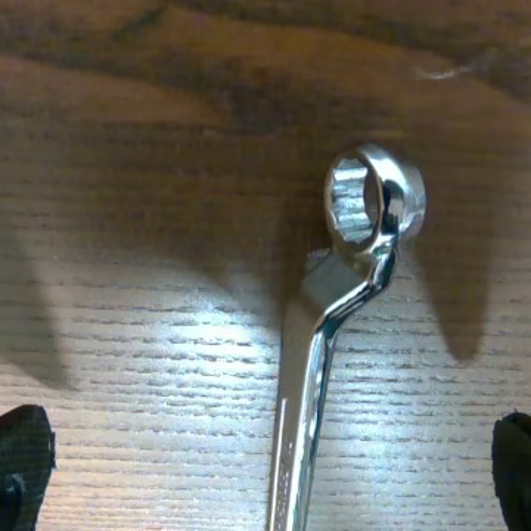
To be aimed dead at the wrench at (314, 354), I should move in my camera view up.
The TCP must translate sideways to align with the wrench at (314, 354), by 1 cm to the right.
